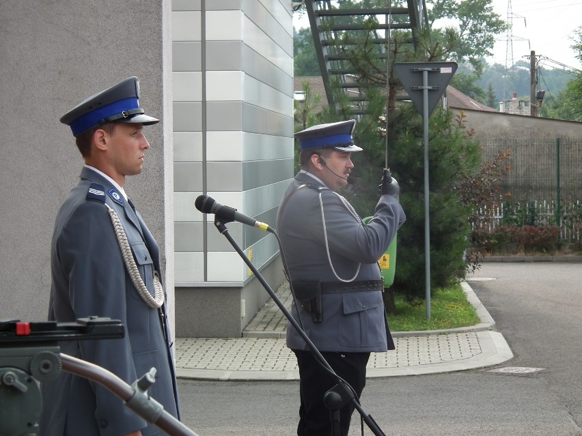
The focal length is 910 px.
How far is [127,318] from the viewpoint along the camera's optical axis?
2842mm

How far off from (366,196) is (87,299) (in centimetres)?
814

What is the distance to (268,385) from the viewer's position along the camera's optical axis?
778 cm

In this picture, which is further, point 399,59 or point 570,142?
point 570,142

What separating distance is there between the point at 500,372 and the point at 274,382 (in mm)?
2030

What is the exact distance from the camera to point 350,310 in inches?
165

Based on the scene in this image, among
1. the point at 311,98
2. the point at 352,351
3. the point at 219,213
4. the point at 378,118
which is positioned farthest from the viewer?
the point at 311,98

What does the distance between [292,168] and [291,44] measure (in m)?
2.10

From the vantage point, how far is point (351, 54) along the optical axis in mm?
11109

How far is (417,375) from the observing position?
26.4ft

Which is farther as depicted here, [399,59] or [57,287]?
[399,59]

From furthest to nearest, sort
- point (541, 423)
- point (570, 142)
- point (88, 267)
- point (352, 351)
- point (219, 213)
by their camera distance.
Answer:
point (570, 142)
point (541, 423)
point (352, 351)
point (219, 213)
point (88, 267)

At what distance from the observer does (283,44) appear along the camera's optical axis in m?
13.9

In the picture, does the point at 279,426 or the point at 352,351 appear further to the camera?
the point at 279,426

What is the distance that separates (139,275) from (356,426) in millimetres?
4309

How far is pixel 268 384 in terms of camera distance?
25.7 feet

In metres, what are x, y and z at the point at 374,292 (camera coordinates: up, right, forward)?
(-0.35, 0.40, 4.32)

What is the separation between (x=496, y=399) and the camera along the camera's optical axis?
7.11 m

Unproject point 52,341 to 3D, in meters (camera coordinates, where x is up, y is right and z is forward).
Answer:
(-0.22, -0.42, 1.60)

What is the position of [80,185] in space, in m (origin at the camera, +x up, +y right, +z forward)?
(0.10, -0.68, 2.91)

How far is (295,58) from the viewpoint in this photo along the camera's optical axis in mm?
68688

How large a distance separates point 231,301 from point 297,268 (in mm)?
5537

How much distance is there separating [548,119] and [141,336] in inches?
1053
